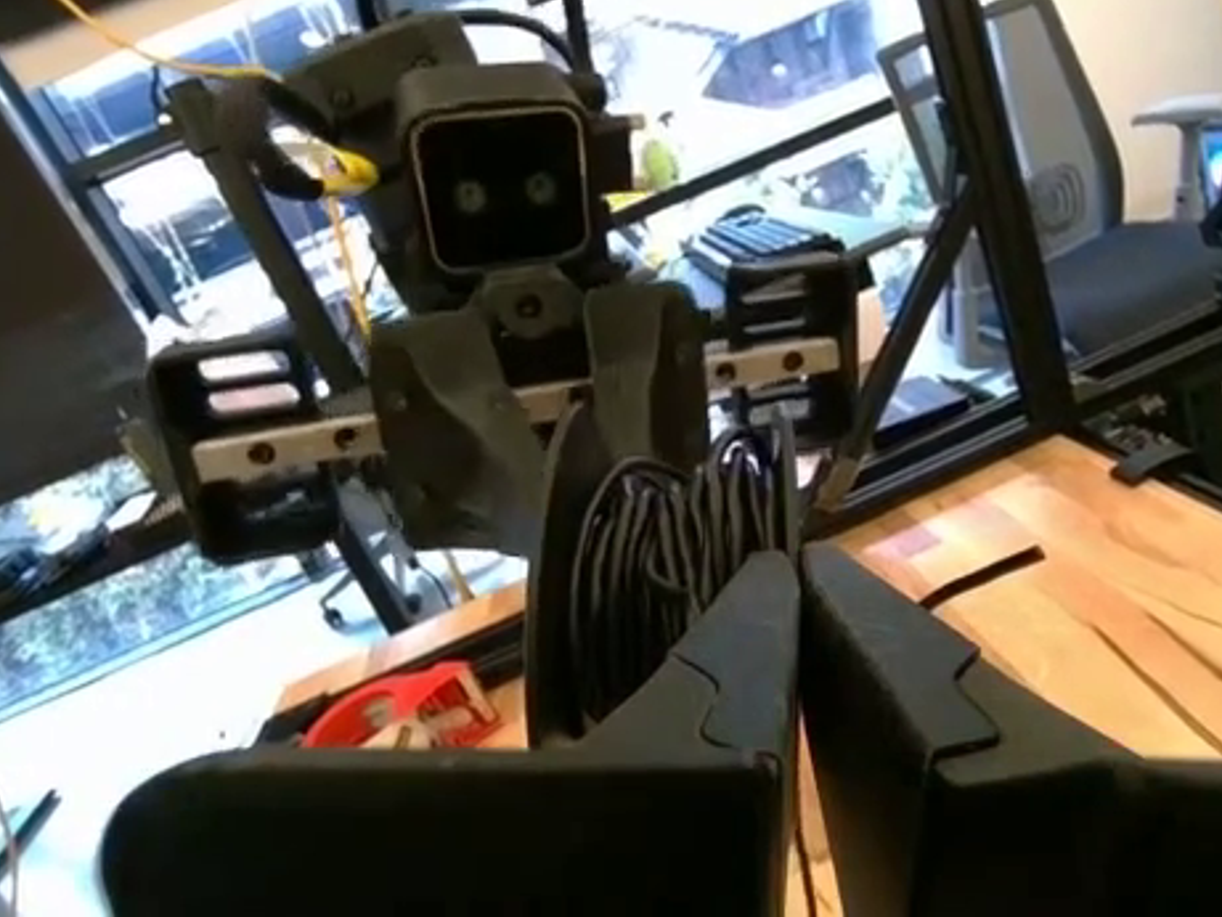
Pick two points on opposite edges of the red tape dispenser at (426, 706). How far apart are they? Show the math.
Real size ≈ 12.2 cm
Edge pixels: (325, 715), (489, 702)
Size in pixels = sqrt((489 - 325)^2 + (715 - 702)^2) = 165 px
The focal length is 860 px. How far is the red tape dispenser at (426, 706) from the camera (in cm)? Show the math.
Depth = focal length * real size / size in pixels = 860 * 12.2 / 165 = 63.6 cm
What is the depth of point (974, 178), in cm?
65.4
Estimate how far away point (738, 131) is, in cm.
329.9
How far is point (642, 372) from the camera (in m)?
0.20
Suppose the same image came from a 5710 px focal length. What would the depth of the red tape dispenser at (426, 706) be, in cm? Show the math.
Depth = focal length * real size / size in pixels = 5710 * 12.2 / 165 = 422.2 cm
